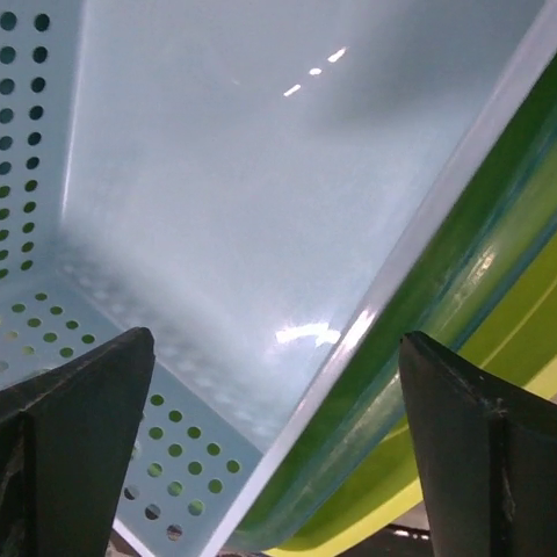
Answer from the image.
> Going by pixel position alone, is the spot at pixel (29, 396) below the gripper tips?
yes
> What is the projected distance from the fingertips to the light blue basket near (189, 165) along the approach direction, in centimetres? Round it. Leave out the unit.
12
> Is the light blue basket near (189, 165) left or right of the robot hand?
left
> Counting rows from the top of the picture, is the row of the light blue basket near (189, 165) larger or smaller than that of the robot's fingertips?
smaller
